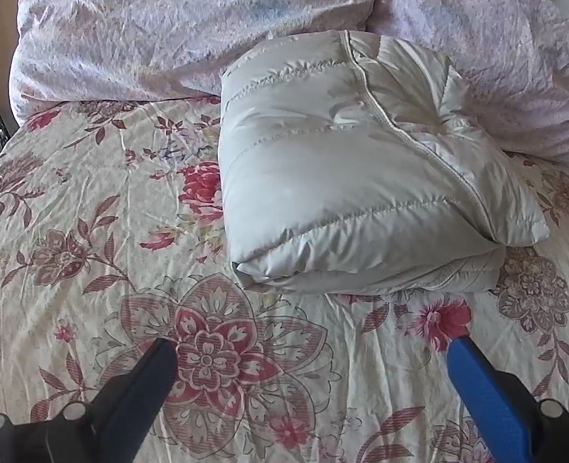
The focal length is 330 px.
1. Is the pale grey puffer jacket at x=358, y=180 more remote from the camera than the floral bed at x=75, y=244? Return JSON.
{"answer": false}
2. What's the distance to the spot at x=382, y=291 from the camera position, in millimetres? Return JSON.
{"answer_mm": 278}
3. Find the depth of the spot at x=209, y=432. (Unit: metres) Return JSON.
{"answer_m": 0.215}
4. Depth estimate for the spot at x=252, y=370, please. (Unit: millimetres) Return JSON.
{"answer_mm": 247}
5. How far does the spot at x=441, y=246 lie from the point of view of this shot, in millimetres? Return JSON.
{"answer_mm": 217}
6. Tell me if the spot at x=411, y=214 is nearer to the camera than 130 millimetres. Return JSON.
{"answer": false}
